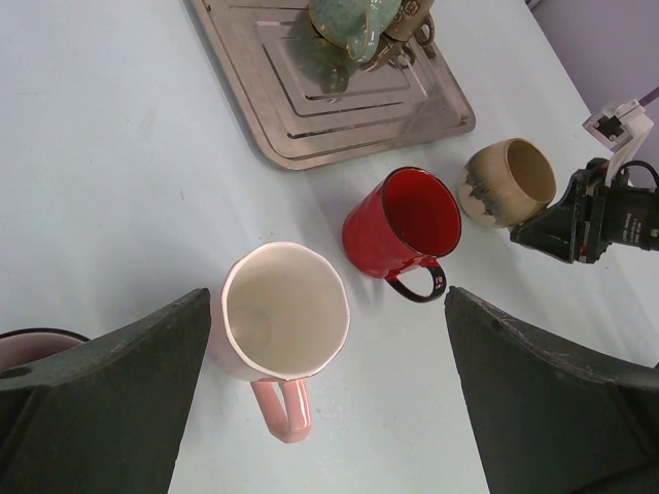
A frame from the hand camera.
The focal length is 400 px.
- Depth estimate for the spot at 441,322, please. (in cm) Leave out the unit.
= 43.6
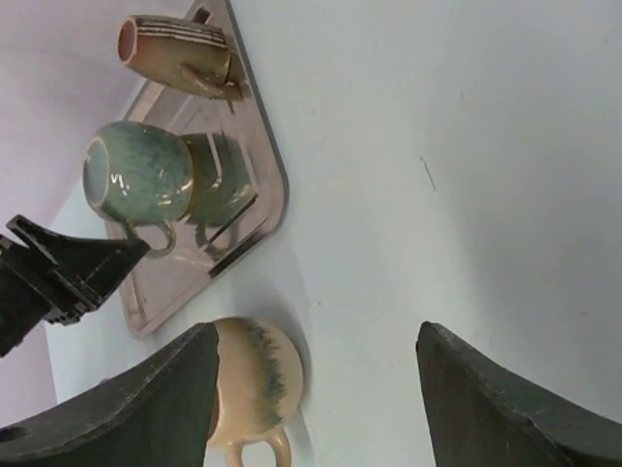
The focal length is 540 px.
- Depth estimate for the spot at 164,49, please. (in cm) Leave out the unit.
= 48.4
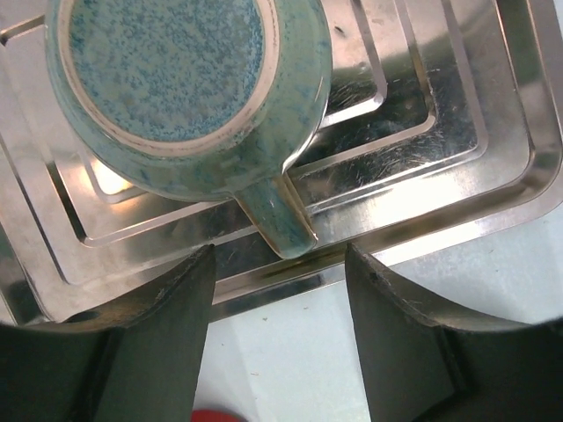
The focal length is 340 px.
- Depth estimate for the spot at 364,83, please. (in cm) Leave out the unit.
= 18.6
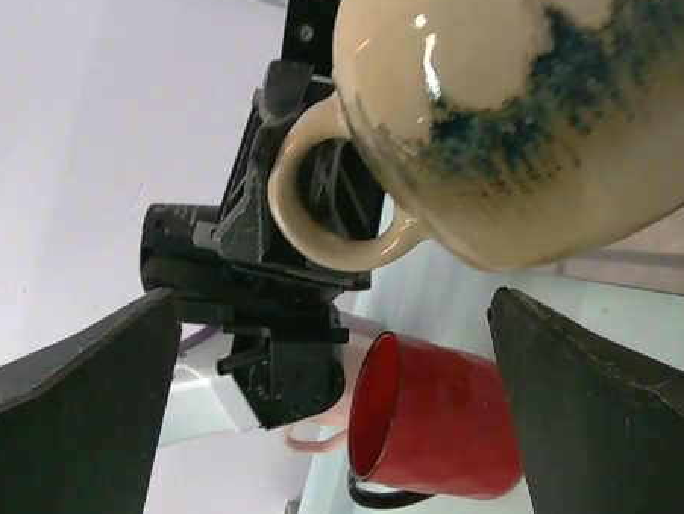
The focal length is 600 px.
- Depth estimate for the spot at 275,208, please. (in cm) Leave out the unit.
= 18.5
